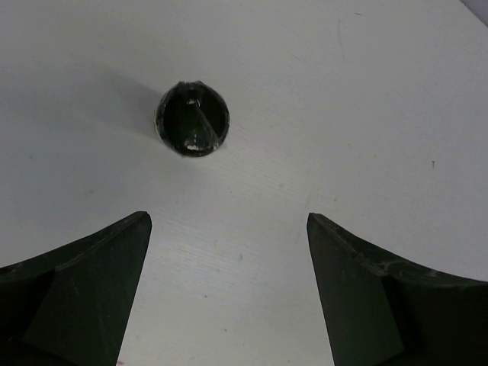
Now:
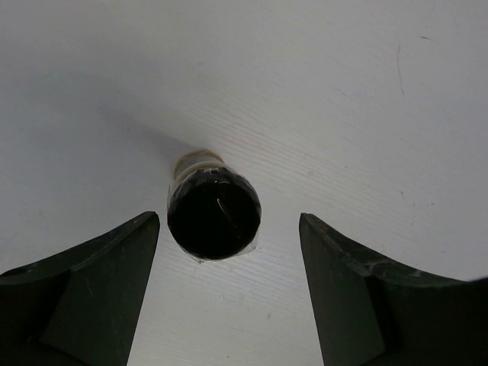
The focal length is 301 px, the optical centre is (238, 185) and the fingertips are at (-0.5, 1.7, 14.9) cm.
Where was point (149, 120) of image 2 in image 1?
[130, 74]
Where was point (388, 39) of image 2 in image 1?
[329, 13]
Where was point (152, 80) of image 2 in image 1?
[132, 39]
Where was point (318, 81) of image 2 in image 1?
[274, 45]
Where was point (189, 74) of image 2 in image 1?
[165, 35]
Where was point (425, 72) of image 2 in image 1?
[361, 41]
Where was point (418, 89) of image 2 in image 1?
[357, 56]
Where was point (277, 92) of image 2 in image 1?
[240, 53]
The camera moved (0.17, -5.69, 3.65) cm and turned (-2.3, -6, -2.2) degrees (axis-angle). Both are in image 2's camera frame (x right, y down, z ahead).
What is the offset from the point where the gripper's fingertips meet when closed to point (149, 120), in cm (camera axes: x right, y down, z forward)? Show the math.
In image 1: (130, 74)
Lens distortion: small
Corrected for the turn = (130, 74) rotated by (2.3, 6, 2.2) degrees = (167, 60)
Disparity in y = 60 − 120 = -60 px
Pixels from centre = 60 − 185 = -125 px
Depth = (focal length × move down − pixels from centre × move ahead) / disparity = (301 × (-5.69) − (-125) × 3.65) / (-60) = (-1712.69 − (-456.25)) / (-60) = -1256.44 / (-60) = 20.9 cm
Right of the camera = (x − centre x) × depth / focal length = (149 − 238) × 20.9 / 301 = -6.2 cm
Down from the camera = (y − centre y) × depth / focal length = (120 − 185) × 20.9 / 301 = -4.5 cm
Offset = (right, down, depth) − fingertips = (-6.2, -4.5, 20.9) − (-0.5, 1.7, 14.9) = (-5.7, -6.2, 6.0) cm
Between the fingers? no
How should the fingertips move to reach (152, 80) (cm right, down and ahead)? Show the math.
In image 1: (132, 39)
Lens distortion: small
Corrected for the turn = (132, 39) rotated by (2.3, 6, 2.2) degrees = (170, 25)
Disparity in y = 25 − 80 = -55 px
Pixels from centre = 25 − 185 = -160 px
Depth = (focal length × move down − pixels from centre × move ahead) / disparity = (301 × (-5.69) − (-160) × 3.65) / (-55) = (-1712.69 − (-584)) / (-55) = -1128.69 / (-55) = 20.5 cm
Right of the camera ≈ -5.9 cm
Down from the camera ≈ -7.3 cm
Offset = (right, down, depth) − fingertips = (-5.9, -7.3, 20.5) − (-0.5, 1.7, 14.9) = (-5.4, -9.0, 5.6) cm
Between the fingers? no
